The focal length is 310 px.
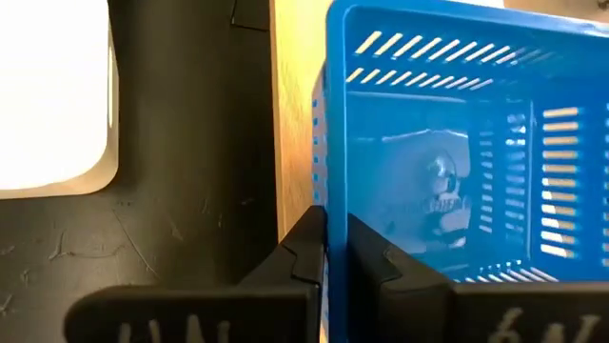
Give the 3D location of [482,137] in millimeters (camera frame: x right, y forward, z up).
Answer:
(112, 193, 21)

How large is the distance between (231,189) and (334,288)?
21.7 cm

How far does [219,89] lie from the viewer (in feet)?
1.008

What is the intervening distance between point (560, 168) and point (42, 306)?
14.00 inches

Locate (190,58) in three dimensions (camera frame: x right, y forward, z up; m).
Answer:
(-0.110, 0.304, 0.111)

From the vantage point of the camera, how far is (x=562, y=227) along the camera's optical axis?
0.185 m

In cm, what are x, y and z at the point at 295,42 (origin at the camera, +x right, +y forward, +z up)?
(-0.4, 17.3, 7.2)

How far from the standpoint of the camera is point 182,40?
0.305 metres

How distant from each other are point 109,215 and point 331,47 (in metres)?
0.238

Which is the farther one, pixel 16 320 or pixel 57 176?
pixel 16 320

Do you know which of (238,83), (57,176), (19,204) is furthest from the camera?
(238,83)

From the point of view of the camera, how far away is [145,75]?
0.284 metres

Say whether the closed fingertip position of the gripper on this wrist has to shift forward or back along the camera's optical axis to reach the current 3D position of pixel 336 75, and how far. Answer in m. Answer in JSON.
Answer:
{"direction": "back", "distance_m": 0.023}

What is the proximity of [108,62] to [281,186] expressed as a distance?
15.2cm

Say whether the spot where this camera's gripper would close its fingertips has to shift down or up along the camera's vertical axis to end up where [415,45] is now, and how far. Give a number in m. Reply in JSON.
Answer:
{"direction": "up", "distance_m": 0.069}

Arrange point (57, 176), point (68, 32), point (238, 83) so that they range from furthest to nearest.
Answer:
point (238, 83) > point (68, 32) > point (57, 176)

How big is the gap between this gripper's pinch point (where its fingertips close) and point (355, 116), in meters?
0.083

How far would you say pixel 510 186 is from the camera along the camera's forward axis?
0.641 feet

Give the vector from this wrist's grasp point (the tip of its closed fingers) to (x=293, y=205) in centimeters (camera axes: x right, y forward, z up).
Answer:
(-1.5, 4.1, 0.2)

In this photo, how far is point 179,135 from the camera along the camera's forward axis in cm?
28.2

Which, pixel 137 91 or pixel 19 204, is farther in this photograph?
pixel 137 91

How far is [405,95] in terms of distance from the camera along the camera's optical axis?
18.1 cm

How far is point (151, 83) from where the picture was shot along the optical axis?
0.933 feet

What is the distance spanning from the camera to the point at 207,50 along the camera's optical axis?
1.027 feet

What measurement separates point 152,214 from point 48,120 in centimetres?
10.4

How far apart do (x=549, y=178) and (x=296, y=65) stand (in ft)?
0.557

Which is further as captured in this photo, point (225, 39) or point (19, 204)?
point (225, 39)
